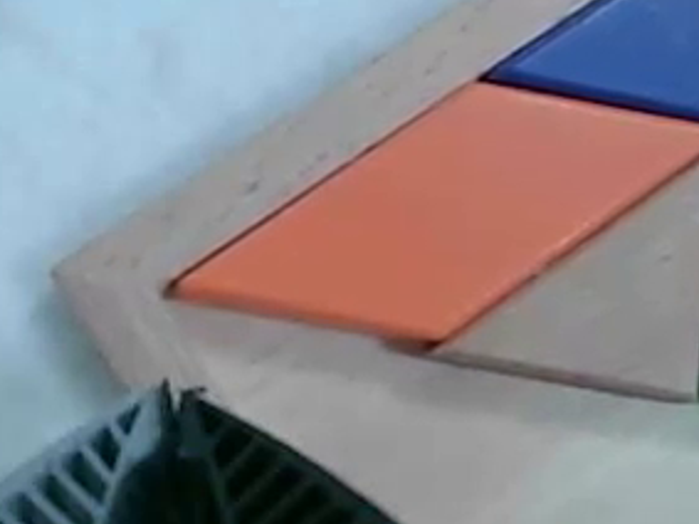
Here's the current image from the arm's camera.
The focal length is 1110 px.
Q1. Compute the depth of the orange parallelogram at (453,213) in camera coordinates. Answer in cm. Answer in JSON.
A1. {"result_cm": 14.4}

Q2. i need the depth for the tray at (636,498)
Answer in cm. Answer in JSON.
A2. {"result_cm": 15.1}

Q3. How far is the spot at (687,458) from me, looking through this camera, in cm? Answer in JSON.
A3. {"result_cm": 15.3}

